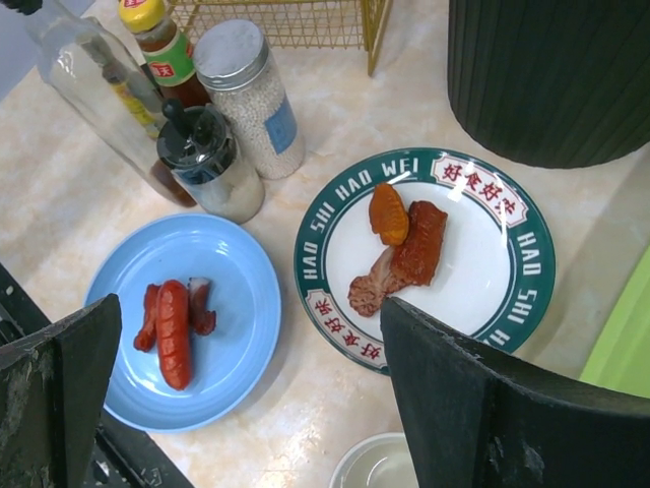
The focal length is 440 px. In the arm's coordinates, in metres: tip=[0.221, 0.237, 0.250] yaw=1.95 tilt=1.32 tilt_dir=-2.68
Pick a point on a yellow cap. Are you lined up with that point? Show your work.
Yellow cap: pixel (145, 20)
Where the gripper would land if it went straight down: (334, 392)
Error right in the picture ~ -0.094 m
Error up in the picture ~ 0.230 m
Picture right, in the arm's axes = (cos(yaw), sin(yaw)) = (cos(1.95), sin(1.95)) = (-0.370, 0.929)
Picture up, in the arm's axes = (-sin(yaw), cos(yaw)) = (-0.929, -0.370)
Move = error right * picture right + error up * picture up = -0.094 * (-0.370, 0.929) + 0.230 * (-0.929, -0.370) = (-0.179, -0.172) m
New position = tip + move = (0.221, 0.237) + (-0.179, -0.172) = (0.042, 0.065) m
Length of the move = sqrt((-0.179)**2 + (-0.172)**2) = 0.248 m
Lined up (within 0.02 m)? 0.248 >= 0.02, so no
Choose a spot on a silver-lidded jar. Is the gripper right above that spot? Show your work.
Silver-lidded jar: pixel (233, 56)
Where the gripper would land if it went straight down: (334, 392)
Error right in the picture ~ -0.040 m
Error up in the picture ~ 0.217 m
Picture right, in the arm's axes = (cos(yaw), sin(yaw)) = (cos(1.95), sin(1.95)) = (-0.370, 0.929)
Picture up, in the arm's axes = (-sin(yaw), cos(yaw)) = (-0.929, -0.370)
Move = error right * picture right + error up * picture up = -0.040 * (-0.370, 0.929) + 0.217 * (-0.929, -0.370) = (-0.187, -0.117) m
New position = tip + move = (0.221, 0.237) + (-0.187, -0.117) = (0.034, 0.120) m
Length of the move = sqrt((-0.187)**2 + (-0.117)**2) = 0.221 m
Lined up (within 0.02 m)? 0.221 >= 0.02, so no
